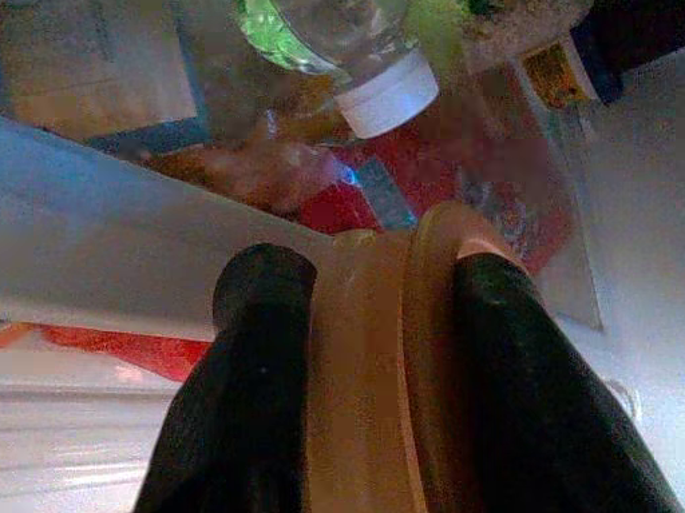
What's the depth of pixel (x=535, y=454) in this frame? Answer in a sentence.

The estimated depth of pixel (x=535, y=454) from the camera is 5.7 cm.

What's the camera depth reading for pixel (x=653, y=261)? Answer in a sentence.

Looking through the camera, pixel (x=653, y=261) is about 40.6 cm away.

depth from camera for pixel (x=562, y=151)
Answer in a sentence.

Pixel (x=562, y=151) sits 44.7 cm from the camera.

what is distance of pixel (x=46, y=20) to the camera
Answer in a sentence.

The camera's distance to pixel (x=46, y=20) comes out to 16.5 cm.

